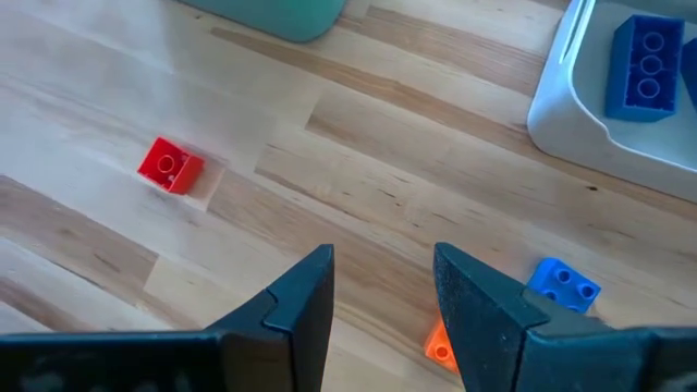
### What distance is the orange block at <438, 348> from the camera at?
Looks like 22.6 cm.

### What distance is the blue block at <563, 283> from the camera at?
Looks like 22.1 cm.

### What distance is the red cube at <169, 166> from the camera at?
Looks like 26.9 cm.

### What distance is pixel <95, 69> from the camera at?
Looks like 30.9 cm.

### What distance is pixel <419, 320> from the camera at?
Looks like 24.8 cm.

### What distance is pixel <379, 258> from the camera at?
Looks like 25.8 cm.

